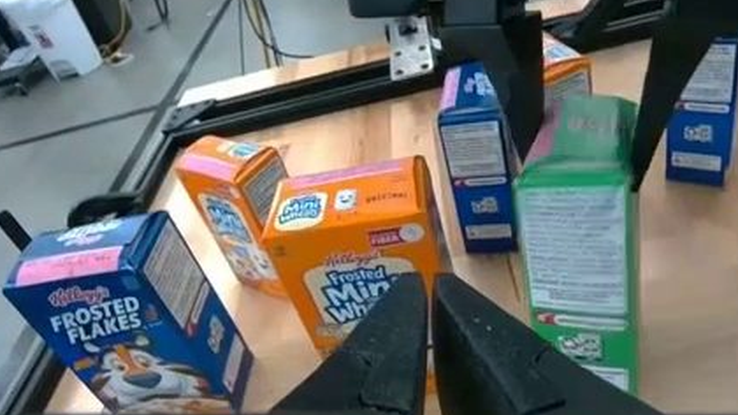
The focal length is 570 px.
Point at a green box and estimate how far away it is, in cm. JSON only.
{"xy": [575, 199], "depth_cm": 20.7}
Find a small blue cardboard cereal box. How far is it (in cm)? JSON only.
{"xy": [108, 287], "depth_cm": 25.7}
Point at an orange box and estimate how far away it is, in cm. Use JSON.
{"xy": [227, 171], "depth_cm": 38.1}
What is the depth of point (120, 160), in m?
2.71
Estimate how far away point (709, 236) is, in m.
0.39
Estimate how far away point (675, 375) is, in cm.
27.3
